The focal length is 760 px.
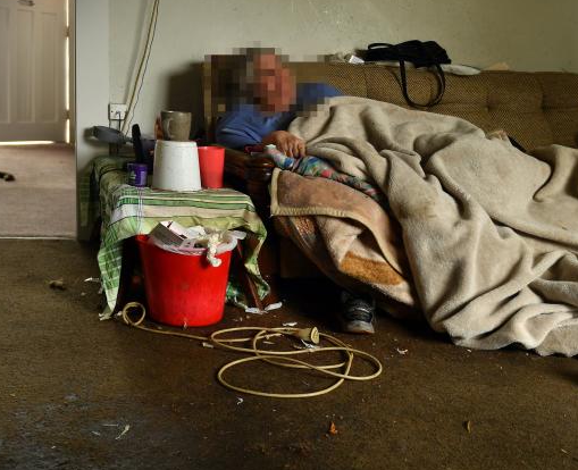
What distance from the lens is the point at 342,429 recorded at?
4.99 ft

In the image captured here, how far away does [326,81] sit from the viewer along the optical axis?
10.1 feet

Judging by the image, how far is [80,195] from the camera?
3.22 m

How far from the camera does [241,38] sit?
3287 mm

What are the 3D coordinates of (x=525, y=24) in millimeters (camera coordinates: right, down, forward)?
(1161, -1036, 3779)

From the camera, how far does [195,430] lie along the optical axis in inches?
58.5

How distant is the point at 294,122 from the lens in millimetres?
2742

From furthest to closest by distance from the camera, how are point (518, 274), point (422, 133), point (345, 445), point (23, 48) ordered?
1. point (23, 48)
2. point (422, 133)
3. point (518, 274)
4. point (345, 445)

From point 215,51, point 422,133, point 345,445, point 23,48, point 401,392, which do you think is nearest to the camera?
point 345,445

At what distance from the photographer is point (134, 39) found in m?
3.19

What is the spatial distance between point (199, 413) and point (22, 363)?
518 mm

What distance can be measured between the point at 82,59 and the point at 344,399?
2064mm

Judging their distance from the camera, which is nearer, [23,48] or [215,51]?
[215,51]

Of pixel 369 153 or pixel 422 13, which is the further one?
pixel 422 13

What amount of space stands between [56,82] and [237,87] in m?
4.48

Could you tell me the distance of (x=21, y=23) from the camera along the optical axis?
6.60 metres

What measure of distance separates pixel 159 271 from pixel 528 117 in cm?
202

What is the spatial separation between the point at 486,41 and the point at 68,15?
4434mm

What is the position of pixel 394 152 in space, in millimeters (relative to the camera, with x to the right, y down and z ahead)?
(337, -263, 2442)

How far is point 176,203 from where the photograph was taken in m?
2.22

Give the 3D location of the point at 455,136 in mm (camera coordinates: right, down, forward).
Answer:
(545, -321, 2505)

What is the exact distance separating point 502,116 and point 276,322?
1679mm

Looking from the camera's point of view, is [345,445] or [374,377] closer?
[345,445]
